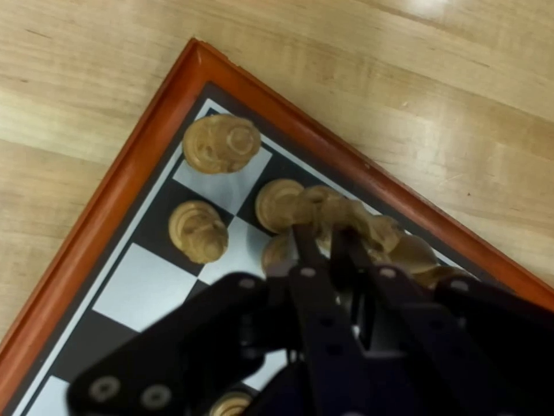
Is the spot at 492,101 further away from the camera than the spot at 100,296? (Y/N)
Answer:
Y.
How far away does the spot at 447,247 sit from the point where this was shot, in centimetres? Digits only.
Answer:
27.3
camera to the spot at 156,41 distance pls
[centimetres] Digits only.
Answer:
23.0
